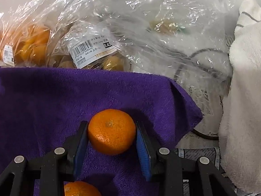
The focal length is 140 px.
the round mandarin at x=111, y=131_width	0.037 metres
